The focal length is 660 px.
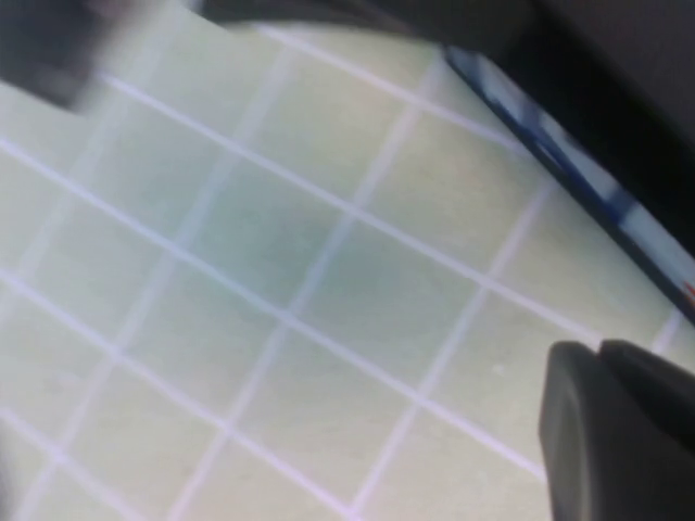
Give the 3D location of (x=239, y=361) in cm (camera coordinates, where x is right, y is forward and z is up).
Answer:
(-3.5, 22.0, -2.9)

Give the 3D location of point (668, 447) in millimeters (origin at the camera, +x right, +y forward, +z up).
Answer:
(39, 81, -21)

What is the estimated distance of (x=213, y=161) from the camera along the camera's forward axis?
0.760ft

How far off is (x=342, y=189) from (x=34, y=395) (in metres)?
0.138

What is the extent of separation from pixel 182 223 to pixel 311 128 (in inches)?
2.22

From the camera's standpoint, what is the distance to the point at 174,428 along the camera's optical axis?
22.6 cm

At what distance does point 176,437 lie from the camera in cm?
22.5

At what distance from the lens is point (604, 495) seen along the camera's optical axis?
70 millimetres

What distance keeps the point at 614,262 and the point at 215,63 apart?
0.149 m

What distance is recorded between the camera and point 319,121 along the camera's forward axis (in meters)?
0.219

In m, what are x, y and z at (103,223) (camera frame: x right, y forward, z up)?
(-0.090, 0.246, 0.019)

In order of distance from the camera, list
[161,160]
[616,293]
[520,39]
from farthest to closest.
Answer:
1. [161,160]
2. [616,293]
3. [520,39]

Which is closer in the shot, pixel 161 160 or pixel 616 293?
pixel 616 293

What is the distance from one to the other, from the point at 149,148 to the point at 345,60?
3.17 inches

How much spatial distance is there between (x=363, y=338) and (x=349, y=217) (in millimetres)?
39

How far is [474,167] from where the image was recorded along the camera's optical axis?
202 mm

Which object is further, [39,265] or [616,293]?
[39,265]

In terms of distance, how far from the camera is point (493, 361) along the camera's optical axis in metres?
0.194

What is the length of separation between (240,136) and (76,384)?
0.108 meters

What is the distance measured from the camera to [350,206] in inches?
8.28

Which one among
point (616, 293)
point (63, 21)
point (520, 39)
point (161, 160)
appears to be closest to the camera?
point (63, 21)

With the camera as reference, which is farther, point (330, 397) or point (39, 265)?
point (39, 265)

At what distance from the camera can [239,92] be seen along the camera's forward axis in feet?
0.761
